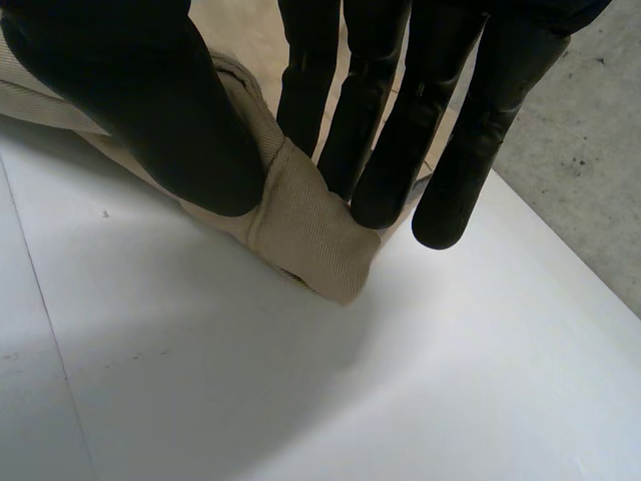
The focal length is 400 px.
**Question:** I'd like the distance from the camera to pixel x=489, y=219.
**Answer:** About 42.0 centimetres.

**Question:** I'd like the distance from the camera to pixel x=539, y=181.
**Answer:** About 50.7 centimetres.

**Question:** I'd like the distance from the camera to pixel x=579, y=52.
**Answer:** About 46.7 centimetres.

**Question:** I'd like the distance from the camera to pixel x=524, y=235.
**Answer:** About 43.9 centimetres.

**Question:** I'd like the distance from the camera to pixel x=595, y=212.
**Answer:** About 47.0 centimetres.

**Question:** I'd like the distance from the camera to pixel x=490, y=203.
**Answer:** About 44.9 centimetres.

